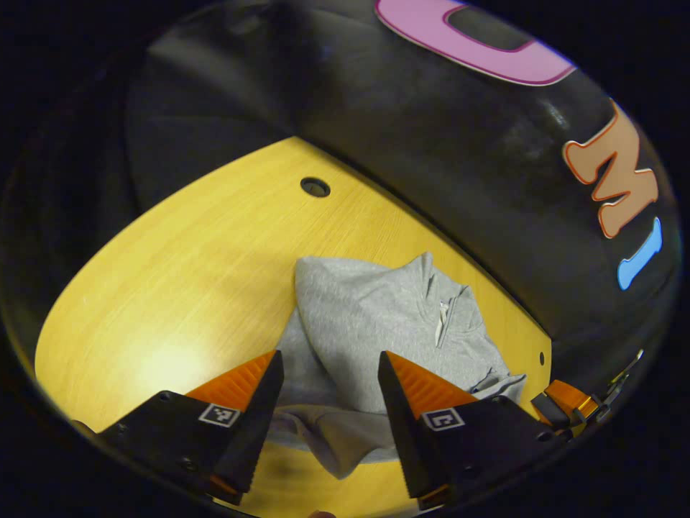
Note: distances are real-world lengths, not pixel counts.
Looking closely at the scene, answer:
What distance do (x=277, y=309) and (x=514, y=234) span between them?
0.43m

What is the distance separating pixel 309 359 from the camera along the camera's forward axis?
0.673 ft

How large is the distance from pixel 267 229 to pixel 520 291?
560mm

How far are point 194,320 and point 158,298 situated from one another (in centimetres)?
5.2

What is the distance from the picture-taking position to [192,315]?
0.19m

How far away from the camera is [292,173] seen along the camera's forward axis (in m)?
0.38

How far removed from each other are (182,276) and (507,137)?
1.544 feet

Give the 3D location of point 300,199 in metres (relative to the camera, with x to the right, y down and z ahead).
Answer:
(-0.070, -0.107, 0.350)

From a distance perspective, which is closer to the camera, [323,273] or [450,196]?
[323,273]

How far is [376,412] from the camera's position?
0.18 meters

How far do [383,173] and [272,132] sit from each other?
236mm

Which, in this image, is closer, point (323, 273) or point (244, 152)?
point (323, 273)

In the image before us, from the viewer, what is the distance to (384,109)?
277 mm

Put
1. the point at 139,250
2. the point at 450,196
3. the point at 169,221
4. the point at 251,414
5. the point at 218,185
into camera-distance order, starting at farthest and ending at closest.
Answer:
the point at 450,196 > the point at 218,185 > the point at 169,221 > the point at 139,250 > the point at 251,414

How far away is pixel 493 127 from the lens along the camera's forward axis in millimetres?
223

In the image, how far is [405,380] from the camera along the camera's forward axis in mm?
102

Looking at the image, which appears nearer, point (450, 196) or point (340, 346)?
point (340, 346)

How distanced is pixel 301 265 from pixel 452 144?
0.30m

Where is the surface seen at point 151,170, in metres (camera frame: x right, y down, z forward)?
(-0.426, -0.228, 0.337)

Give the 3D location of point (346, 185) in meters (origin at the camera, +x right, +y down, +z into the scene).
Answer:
(0.003, -0.159, 0.418)

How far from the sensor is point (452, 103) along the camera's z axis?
22.4 cm

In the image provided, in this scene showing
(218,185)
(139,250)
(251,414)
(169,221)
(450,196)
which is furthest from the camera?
(450,196)

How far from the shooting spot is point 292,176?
37.4 centimetres
